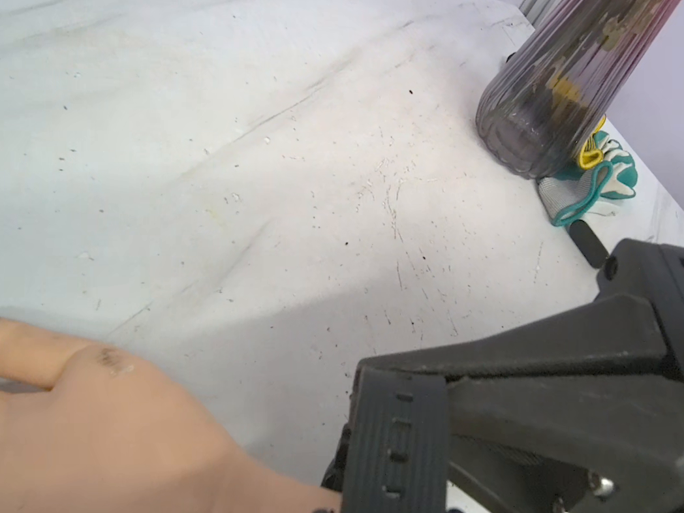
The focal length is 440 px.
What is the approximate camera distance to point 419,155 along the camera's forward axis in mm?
355

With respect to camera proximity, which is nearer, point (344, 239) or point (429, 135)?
point (344, 239)

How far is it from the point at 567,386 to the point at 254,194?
8.05 inches

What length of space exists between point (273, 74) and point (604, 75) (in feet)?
0.873

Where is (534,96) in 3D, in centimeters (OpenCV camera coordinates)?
(16.8, -13.0, 37.5)

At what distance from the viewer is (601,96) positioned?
1.175 ft

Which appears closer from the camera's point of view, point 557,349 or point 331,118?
point 557,349

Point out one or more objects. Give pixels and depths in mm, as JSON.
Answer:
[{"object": "watch", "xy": [395, 464], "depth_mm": 91}]

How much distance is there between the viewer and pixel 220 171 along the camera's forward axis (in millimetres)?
264

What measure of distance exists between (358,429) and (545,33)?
0.377 m

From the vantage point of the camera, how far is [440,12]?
546mm

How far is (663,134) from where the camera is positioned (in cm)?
59.0

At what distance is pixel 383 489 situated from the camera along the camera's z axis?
8.8cm

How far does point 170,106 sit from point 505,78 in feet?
0.915

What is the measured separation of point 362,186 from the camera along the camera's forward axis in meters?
0.307

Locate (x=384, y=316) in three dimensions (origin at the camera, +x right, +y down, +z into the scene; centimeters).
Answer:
(2.5, 3.3, 24.9)

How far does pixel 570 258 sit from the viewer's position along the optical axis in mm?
363

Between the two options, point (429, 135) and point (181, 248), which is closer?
point (181, 248)
